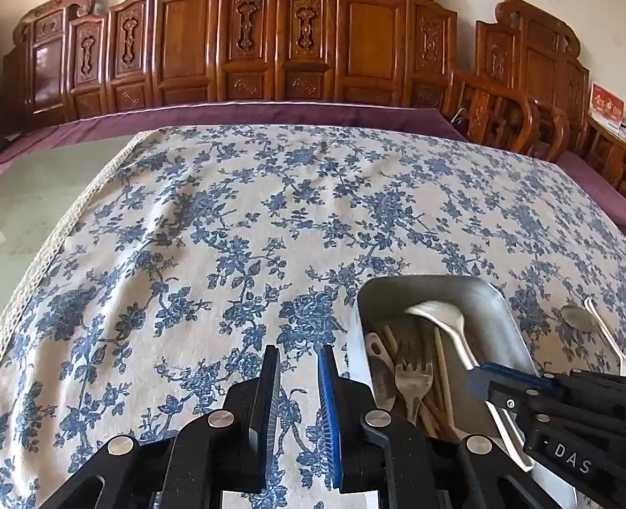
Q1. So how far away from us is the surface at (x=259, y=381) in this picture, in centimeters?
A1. 9.6 cm

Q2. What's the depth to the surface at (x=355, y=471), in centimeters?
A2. 6.3 cm

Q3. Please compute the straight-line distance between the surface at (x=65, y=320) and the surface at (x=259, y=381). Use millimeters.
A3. 256 mm

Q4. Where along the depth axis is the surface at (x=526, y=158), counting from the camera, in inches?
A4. 25.3 in

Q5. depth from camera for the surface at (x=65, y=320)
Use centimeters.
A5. 23.7 cm

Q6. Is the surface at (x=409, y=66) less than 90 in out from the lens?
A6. yes

